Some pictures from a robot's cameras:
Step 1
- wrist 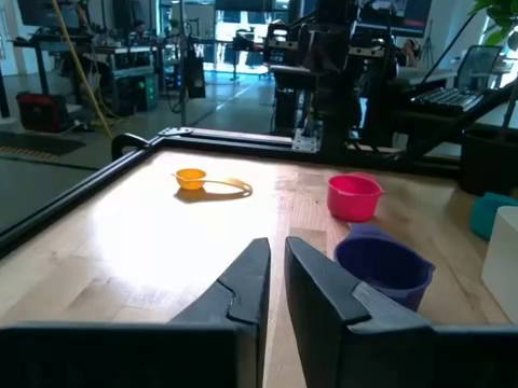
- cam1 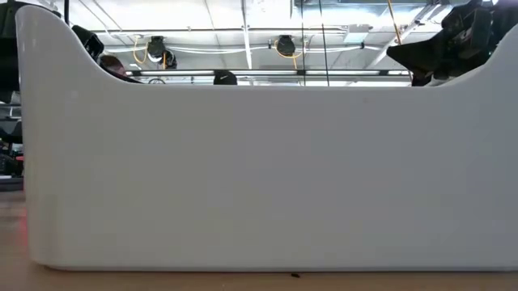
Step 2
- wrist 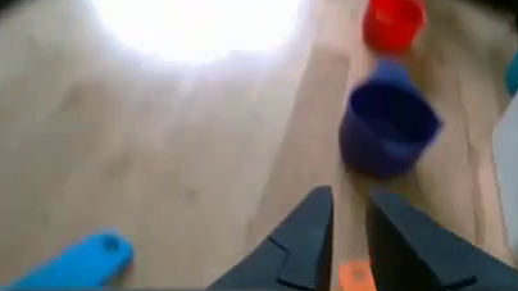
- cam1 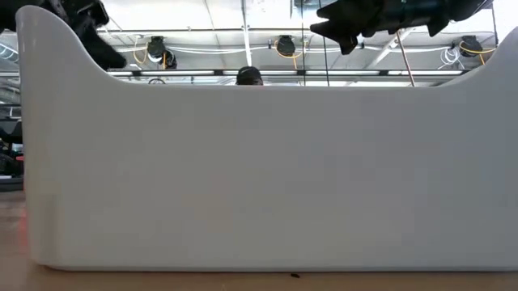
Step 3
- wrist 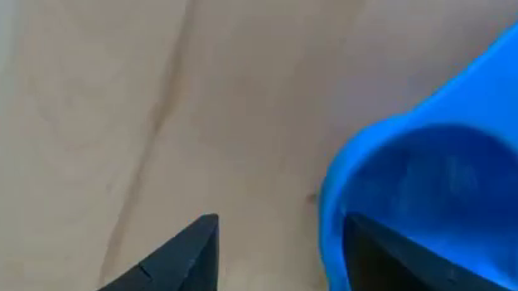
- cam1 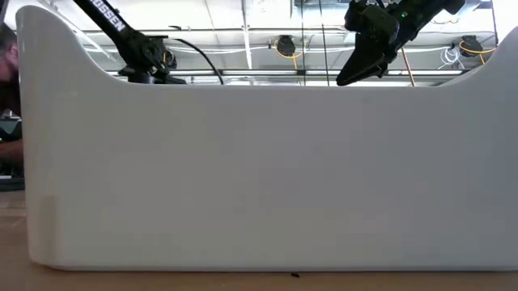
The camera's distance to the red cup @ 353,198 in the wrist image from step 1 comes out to 48.5 cm.
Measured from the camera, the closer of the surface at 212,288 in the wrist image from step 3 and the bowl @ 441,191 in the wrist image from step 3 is the surface at 212,288 in the wrist image from step 3.
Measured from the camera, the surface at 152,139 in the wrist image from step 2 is 35.9 cm away.
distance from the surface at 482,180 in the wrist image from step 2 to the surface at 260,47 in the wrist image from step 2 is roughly 27.2 cm
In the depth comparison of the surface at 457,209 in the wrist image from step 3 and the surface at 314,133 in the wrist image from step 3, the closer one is the surface at 457,209 in the wrist image from step 3.
